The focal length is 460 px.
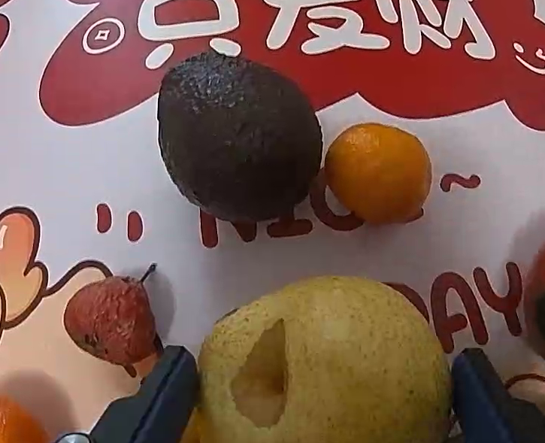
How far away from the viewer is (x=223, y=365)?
4.25 inches

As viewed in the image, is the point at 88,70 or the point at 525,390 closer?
the point at 525,390

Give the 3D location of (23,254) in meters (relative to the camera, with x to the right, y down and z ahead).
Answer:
(-0.107, 0.013, 0.178)

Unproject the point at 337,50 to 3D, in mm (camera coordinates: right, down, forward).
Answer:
(33, -91, 231)

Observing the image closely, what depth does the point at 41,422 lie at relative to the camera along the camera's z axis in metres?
0.148

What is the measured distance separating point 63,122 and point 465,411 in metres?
0.209

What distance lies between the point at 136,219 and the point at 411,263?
114 millimetres

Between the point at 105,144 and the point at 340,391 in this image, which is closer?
the point at 340,391

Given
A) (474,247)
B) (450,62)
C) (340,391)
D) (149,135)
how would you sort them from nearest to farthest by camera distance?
(340,391)
(474,247)
(149,135)
(450,62)

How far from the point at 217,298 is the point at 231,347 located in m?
0.062

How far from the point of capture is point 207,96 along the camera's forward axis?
0.154 metres

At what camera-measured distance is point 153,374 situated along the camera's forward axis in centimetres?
9.7

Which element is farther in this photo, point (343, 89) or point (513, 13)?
point (513, 13)

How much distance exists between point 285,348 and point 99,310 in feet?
0.233

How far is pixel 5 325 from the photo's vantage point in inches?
6.46

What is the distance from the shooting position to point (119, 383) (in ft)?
0.513

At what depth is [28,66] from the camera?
0.745 ft

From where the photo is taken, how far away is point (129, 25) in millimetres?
239

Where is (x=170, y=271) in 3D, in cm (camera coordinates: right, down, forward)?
(-4.0, 1.9, 17.6)

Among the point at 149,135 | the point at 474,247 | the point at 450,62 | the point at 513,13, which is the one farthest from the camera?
the point at 513,13

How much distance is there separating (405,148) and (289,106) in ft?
0.146

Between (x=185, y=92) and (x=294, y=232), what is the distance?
6.9cm

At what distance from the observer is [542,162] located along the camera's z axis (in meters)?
0.204
